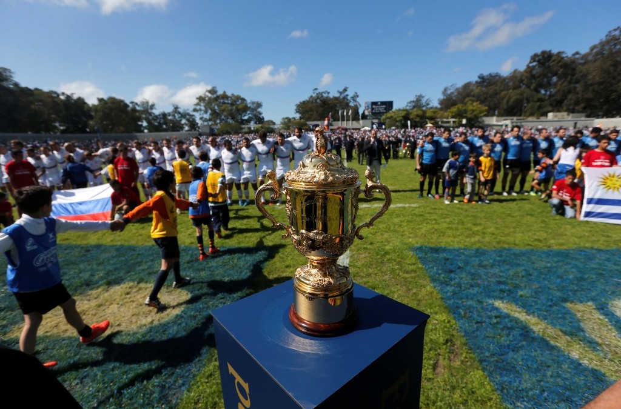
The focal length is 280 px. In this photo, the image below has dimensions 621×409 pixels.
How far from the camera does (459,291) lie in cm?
394

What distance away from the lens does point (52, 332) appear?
3.56m

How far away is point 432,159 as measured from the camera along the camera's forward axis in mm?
9391

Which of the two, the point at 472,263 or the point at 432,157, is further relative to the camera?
the point at 432,157

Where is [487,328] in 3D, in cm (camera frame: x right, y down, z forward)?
(204, 142, 322)

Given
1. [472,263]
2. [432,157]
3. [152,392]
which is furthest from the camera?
[432,157]

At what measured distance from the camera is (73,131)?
61.2 m

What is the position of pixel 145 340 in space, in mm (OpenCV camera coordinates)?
(-1941, 1595, 3297)

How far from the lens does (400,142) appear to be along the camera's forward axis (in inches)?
1025

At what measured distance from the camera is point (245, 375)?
1.55 m

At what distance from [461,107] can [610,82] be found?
2415 cm

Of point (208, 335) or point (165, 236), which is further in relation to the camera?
point (165, 236)

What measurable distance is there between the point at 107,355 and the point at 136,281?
1786mm

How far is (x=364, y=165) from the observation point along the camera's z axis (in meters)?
18.0

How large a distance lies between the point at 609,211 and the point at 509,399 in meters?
7.45

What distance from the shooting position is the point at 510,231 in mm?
6383

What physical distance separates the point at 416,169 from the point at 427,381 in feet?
27.6

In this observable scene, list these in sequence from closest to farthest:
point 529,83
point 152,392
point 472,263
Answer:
point 152,392 < point 472,263 < point 529,83

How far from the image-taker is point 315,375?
127 cm

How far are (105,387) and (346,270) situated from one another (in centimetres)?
271

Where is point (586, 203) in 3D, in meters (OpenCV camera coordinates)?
(7.05, -0.02, 7.16)

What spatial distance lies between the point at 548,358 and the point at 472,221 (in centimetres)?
481

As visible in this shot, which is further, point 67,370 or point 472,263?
point 472,263
